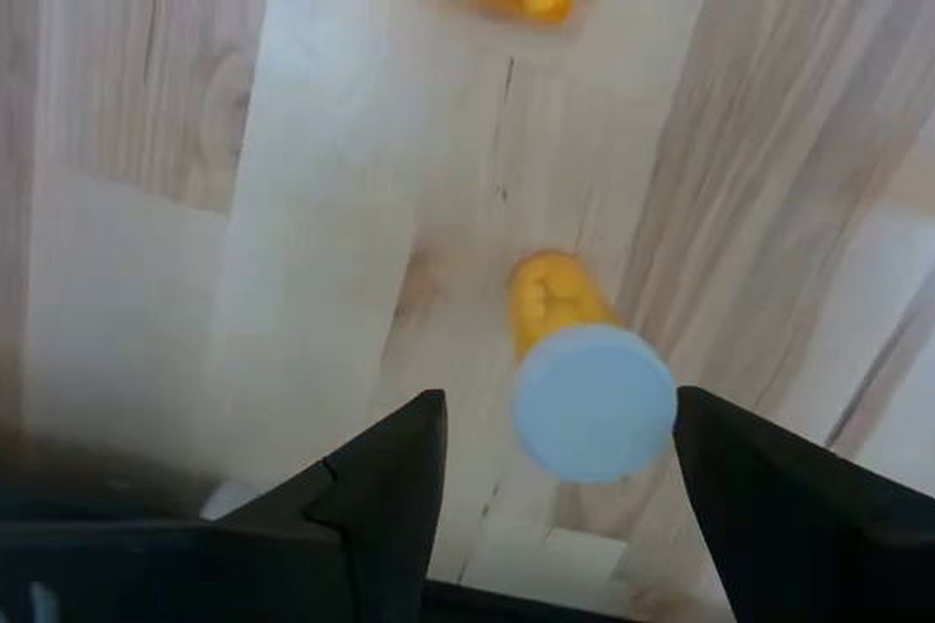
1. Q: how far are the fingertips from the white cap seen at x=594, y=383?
2.6 centimetres.
